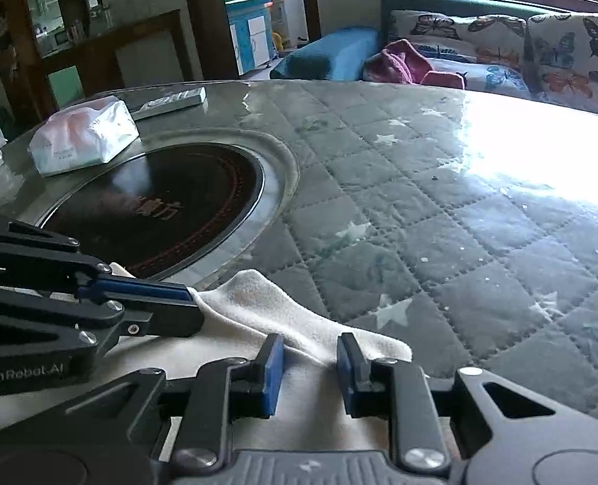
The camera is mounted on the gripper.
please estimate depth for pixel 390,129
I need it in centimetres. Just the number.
37.0
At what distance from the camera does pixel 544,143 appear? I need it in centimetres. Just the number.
32.0
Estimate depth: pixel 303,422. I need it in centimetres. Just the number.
13.8
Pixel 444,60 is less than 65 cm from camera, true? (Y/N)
N
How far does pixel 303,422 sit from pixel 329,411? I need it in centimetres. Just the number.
1.1
